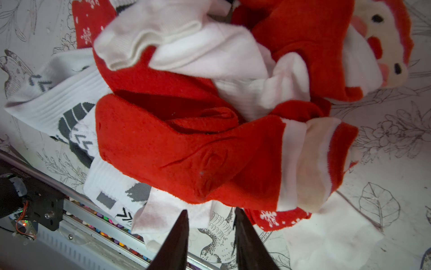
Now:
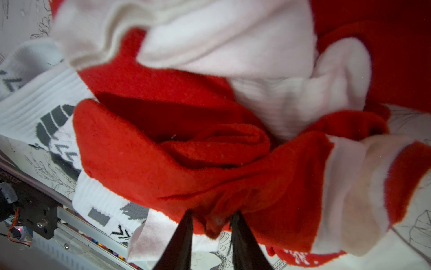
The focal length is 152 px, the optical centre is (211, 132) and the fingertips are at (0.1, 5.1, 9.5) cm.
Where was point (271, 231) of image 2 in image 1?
[245, 191]
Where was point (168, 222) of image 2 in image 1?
[167, 201]
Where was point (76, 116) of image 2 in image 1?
[99, 107]
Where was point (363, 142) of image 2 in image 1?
[306, 123]
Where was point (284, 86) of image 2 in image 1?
[253, 85]
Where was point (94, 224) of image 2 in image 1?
[100, 208]
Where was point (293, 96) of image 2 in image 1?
[259, 92]
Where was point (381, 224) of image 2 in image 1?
[326, 185]
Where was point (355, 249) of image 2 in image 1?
[308, 205]
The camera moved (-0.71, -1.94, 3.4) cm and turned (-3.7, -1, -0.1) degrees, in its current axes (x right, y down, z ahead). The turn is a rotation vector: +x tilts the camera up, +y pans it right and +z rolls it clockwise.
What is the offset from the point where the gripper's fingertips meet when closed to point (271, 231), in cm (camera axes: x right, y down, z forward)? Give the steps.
In image 1: (245, 191)
Lens distortion: small
Without the rotation = (245, 191) rotated by (3.7, 1, 0.1) degrees = (247, 180)
Shift in y = 180 - 231 = -51 px
Pixels from centre = 180 - 132 = 48 px
Depth = (focal length * move down - pixels from centre * move ahead) / shift = (152 * (-1.94) - 48 * 3.4) / (-51) = (-294.88 - 163.2) / (-51) = -458.08 / (-51) = 9.0 cm
Right of the camera ≈ 3.6 cm
Down from the camera ≈ 5.5 cm
Offset = (right, down, depth) - fingertips = (3.6, 5.5, 9.0) - (0.1, 5.1, 9.5) = (3.5, 0.4, -0.5) cm
Would closing now pinch that exact spot? maybe
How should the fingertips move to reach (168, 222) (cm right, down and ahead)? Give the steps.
In image 1: (167, 201)
Lens distortion: small
Without the rotation = (167, 201) rotated by (3.7, 1, 0.1) degrees = (171, 189)
Shift in y = 189 - 222 = -33 px
Pixels from centre = 189 - 132 = 57 px
Depth = (focal length * move down - pixels from centre * move ahead) / shift = (152 * (-1.94) - 57 * 3.4) / (-33) = (-294.88 - 193.8) / (-33) = -488.68 / (-33) = 14.8 cm
Right of the camera ≈ -4.2 cm
Down from the camera ≈ 8.2 cm
Offset = (right, down, depth) - fingertips = (-4.2, 8.2, 14.8) - (0.1, 5.1, 9.5) = (-4.3, 3.1, 5.3) cm
Would closing now pinch that exact spot? no
